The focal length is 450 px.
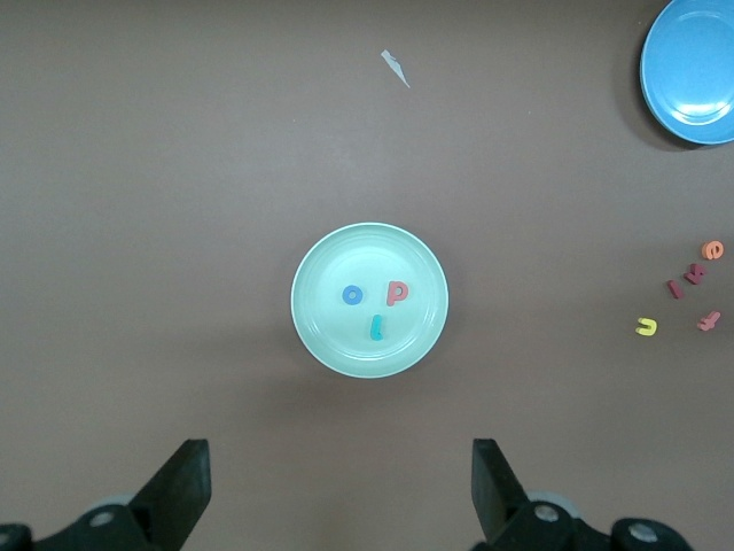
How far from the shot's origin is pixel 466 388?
60.8 cm

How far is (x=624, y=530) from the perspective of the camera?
0.317ft

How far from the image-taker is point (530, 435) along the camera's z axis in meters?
0.623

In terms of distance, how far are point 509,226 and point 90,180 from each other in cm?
53.2

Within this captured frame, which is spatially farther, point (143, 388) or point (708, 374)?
point (708, 374)

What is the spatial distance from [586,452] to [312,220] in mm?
507

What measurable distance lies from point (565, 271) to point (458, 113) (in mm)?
256

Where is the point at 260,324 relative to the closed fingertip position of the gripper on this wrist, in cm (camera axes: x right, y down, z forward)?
(-13.2, -0.6, 41.1)

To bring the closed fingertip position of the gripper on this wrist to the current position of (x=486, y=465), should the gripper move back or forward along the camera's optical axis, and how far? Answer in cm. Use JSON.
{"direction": "back", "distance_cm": 3.4}

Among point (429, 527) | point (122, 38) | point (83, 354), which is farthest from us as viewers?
point (429, 527)

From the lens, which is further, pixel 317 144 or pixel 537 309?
pixel 537 309

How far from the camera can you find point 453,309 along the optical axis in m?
0.595

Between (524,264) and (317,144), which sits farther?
(524,264)

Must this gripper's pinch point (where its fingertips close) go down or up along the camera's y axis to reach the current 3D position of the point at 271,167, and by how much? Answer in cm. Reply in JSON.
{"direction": "up", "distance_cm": 20.4}

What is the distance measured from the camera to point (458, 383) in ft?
1.990

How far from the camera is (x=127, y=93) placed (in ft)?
1.744

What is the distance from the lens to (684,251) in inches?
24.10

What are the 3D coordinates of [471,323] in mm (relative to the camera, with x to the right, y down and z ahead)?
(136, 57, 599)

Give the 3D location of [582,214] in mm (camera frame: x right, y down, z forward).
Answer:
(284, -89, 594)

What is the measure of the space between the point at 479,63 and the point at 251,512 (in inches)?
26.20

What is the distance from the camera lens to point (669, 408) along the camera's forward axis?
2.089 feet

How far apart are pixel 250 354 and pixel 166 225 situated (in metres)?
0.193

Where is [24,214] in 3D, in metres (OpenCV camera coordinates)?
(-0.422, -0.081, 0.537)

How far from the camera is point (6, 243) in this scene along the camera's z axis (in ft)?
1.769

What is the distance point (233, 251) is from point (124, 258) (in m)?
0.135

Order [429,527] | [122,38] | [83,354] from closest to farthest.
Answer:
[122,38]
[83,354]
[429,527]

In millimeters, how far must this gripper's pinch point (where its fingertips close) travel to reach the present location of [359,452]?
474
